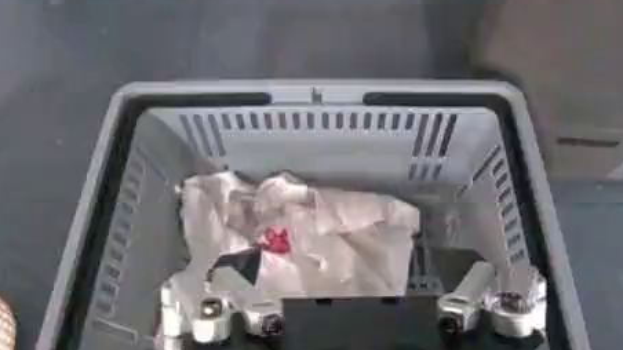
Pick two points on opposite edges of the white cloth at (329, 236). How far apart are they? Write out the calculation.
Physical span ≈ 26.9 cm
Endpoints: (185, 233), (411, 238)
Apparent span = √((411 − 185)² + (238 − 233)²) = 226 px
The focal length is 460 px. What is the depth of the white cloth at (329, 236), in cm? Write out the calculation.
Depth = focal length × physical span / apparent span = 460 × 26.9 / 226 = 54.8 cm
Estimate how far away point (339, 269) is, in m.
0.527
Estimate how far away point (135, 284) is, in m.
0.446
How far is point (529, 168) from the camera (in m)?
0.416
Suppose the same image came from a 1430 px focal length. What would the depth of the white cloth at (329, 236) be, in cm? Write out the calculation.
Depth = focal length × physical span / apparent span = 1430 × 26.9 / 226 = 170.2 cm
